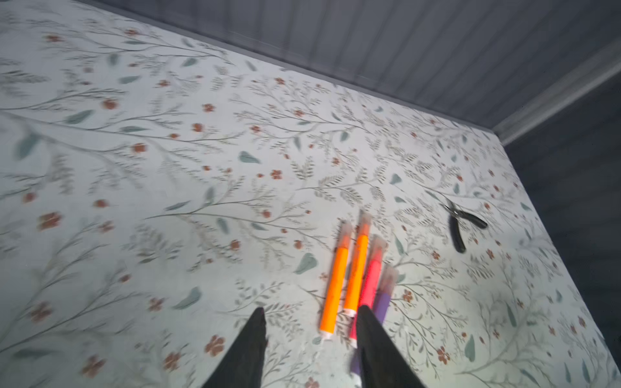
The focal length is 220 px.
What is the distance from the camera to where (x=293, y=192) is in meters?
0.314

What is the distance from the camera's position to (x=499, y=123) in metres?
0.627

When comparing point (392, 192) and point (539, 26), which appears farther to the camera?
point (539, 26)

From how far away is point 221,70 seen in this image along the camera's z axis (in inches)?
14.65

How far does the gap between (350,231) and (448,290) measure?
175 millimetres

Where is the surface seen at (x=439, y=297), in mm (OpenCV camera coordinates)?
(186, 141, 316)

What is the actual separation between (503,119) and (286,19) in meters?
0.636

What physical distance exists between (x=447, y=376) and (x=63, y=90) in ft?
1.912

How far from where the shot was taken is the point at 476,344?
30.3 centimetres

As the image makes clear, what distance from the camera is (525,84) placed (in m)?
0.523

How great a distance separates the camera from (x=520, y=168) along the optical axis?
0.598 metres

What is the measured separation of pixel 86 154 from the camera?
248mm

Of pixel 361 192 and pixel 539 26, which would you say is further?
pixel 539 26

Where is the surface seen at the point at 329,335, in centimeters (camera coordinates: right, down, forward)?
(2.1, 15.0, 24.7)

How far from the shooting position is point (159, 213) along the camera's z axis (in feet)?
0.806

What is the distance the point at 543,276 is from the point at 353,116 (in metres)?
0.458

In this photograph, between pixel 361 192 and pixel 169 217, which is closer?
pixel 169 217

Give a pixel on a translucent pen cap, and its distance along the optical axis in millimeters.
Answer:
[364,220], 322 millimeters
